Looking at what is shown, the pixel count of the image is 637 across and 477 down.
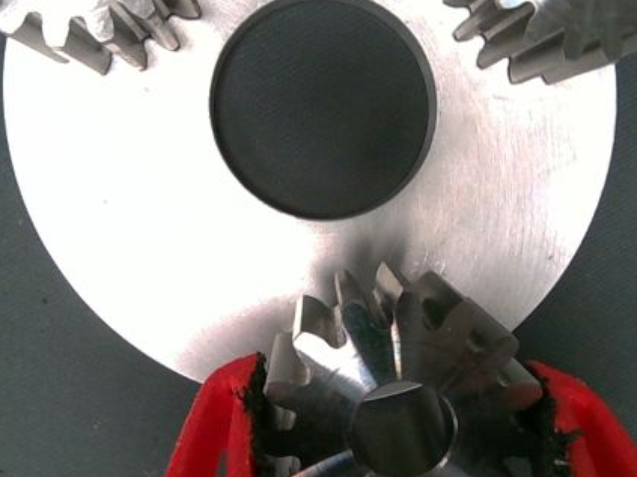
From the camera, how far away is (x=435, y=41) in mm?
127

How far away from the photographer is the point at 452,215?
131 mm

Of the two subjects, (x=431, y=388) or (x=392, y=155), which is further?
(x=392, y=155)

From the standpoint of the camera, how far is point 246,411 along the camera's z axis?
84 mm

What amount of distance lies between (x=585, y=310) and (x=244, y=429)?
0.100 meters

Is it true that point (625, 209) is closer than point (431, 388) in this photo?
No

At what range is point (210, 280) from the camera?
0.129 metres

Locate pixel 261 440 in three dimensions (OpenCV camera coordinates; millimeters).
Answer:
(-8, 29, 86)

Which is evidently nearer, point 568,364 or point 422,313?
point 422,313

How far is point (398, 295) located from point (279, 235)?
4.3cm

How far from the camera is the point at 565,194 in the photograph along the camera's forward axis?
132 millimetres

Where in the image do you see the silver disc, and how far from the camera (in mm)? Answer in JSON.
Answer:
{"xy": [148, 188], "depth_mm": 126}

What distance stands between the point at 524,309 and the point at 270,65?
8.0 centimetres

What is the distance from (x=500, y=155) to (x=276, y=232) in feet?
0.174

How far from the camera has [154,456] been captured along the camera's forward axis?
140mm

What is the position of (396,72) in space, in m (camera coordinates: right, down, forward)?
(0.018, -0.038, 0.134)

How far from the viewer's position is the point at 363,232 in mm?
130

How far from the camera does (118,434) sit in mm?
138
